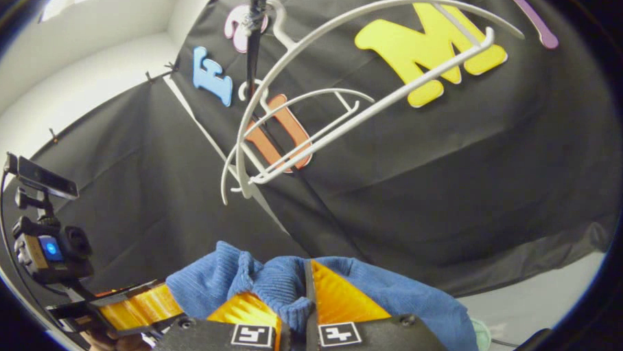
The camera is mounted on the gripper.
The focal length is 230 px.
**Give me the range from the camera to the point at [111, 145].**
~0.804 meters

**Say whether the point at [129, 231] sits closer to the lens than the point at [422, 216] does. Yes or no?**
No

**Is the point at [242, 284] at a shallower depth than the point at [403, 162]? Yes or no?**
Yes

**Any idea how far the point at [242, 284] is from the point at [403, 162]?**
~0.640 meters

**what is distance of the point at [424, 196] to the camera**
~0.653 meters

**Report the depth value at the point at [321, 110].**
~0.704 meters

